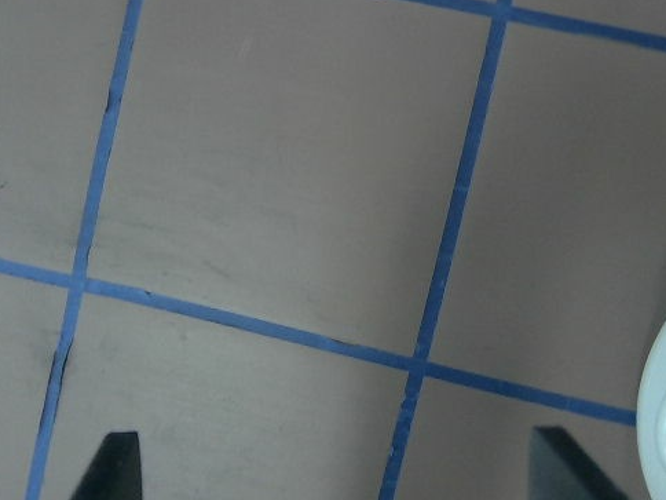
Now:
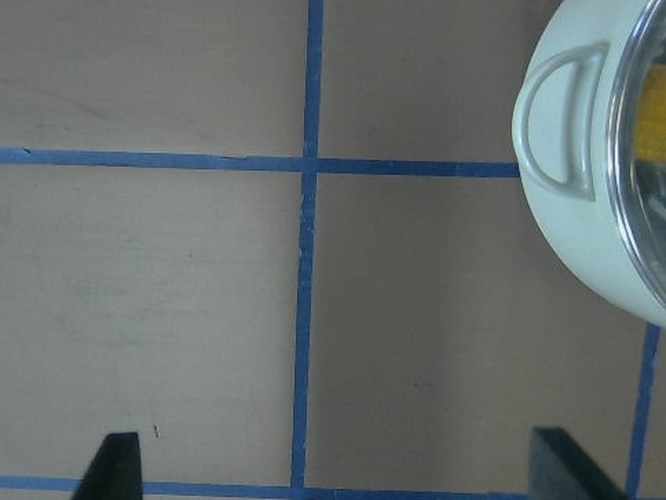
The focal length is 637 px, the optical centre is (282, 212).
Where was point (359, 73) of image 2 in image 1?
[485, 289]
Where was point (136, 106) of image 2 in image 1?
[261, 274]
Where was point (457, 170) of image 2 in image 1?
[567, 404]
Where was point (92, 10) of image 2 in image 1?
[240, 178]
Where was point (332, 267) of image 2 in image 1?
[420, 473]
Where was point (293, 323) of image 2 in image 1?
out of view
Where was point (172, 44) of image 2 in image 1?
[308, 224]
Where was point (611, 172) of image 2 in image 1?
out of view
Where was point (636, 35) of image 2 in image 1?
out of view
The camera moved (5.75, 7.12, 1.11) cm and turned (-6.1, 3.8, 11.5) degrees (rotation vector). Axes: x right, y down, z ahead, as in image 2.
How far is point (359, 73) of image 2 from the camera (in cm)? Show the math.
Same point in image 1: (485, 289)
Lens distortion: small
With the camera's turn undone = (485, 289) rotated by (6.1, -3.8, -11.5) degrees = (443, 184)
Shift in y = 184 - 73 = 111 px
Pixels from centre = 184 - 212 = -28 px
Depth = (focal length · move down - pixels from centre · move ahead) / shift = (637 · 7.12 - (-28) · 1.11) / 111 = (4535.44 - (-31.08)) / 111 = 4566.52 / 111 = 41.1 cm
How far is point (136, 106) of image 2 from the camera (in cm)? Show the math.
Same point in image 1: (261, 274)
Lens distortion: small
With the camera's turn undone = (261, 274) rotated by (6.1, -3.8, -11.5) degrees = (225, 214)
Shift in y = 214 - 106 = 108 px
Pixels from centre = 214 - 212 = 2 px
Depth = (focal length · move down - pixels from centre · move ahead) / shift = (637 · 7.12 - 2 · 1.11) / 108 = (4535.44 - 2.22) / 108 = 4533.22 / 108 = 42.0 cm
